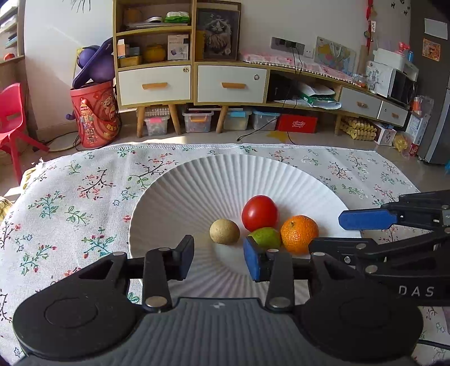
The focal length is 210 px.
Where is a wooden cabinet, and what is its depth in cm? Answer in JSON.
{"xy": [191, 82], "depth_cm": 91.1}
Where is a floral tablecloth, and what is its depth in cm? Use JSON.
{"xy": [70, 203], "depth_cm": 21.5}
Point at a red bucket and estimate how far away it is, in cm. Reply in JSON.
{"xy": [94, 113], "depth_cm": 87.6}
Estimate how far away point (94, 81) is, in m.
0.84
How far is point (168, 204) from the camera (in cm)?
19.3
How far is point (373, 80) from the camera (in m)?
1.13
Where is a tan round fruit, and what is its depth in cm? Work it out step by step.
Pixel: (224, 231)
Edge pixels: (209, 229), (239, 234)
Apparent span = sqrt((239 - 209)**2 + (234 - 229)**2) = 30 px
Actual span ~ 2.7 cm
Distance = focal length * actual span / apparent span = 210 * 2.7 / 30 = 18.9 cm
